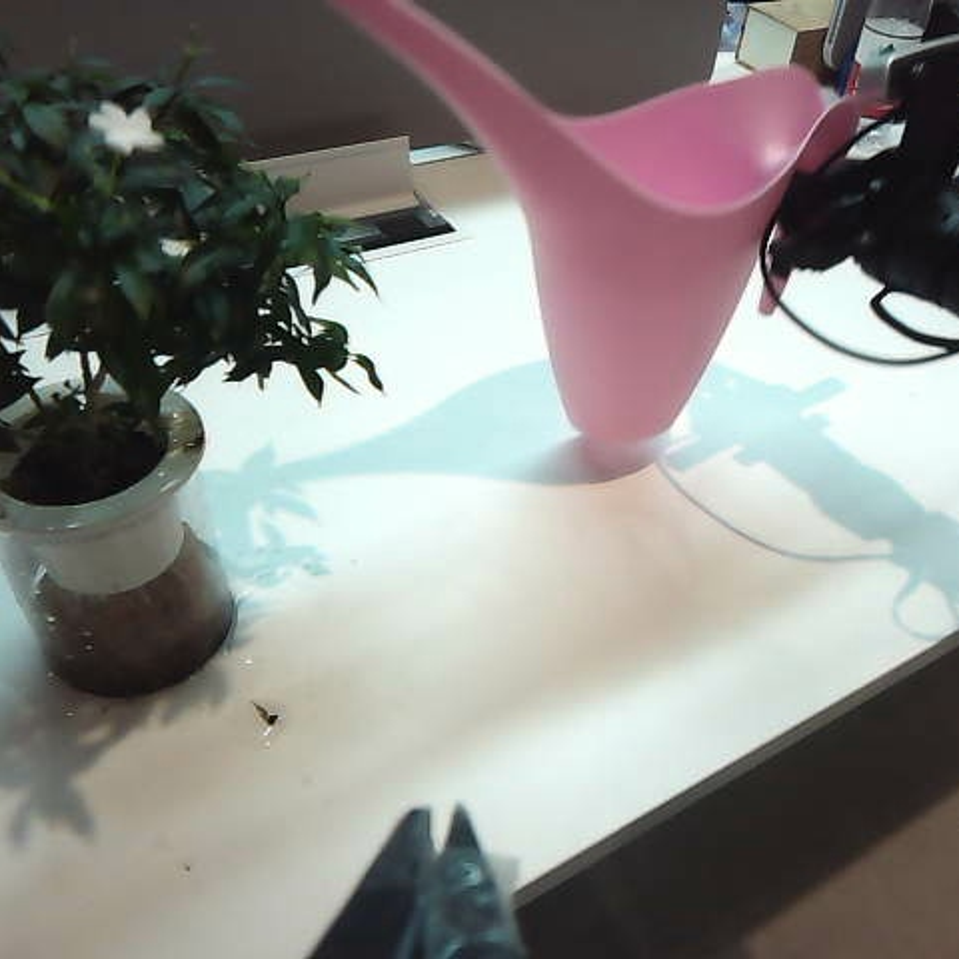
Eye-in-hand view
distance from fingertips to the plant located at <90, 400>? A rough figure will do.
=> approx. 394 mm
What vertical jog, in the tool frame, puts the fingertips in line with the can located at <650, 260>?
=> down 54 mm
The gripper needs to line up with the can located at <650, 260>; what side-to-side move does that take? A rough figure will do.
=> right 72 mm
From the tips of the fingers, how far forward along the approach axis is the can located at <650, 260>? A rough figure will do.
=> approx. 425 mm
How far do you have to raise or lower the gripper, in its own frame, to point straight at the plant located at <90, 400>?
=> down 95 mm
